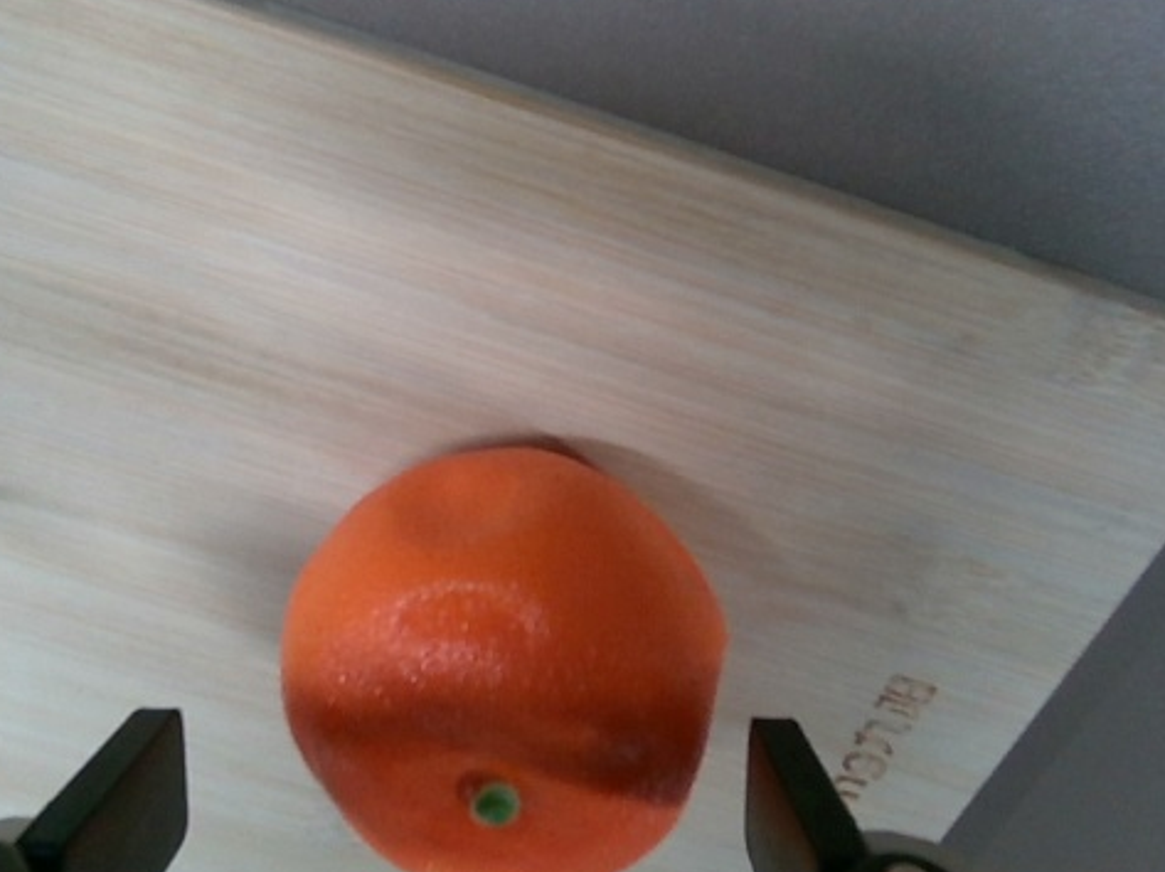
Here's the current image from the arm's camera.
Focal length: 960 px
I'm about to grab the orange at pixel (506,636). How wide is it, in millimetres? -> 73 millimetres
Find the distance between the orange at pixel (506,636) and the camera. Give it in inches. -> 5.4 inches
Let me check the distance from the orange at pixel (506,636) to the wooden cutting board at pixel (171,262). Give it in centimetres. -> 9.0 centimetres
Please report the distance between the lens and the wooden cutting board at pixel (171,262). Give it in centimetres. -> 17.0 centimetres
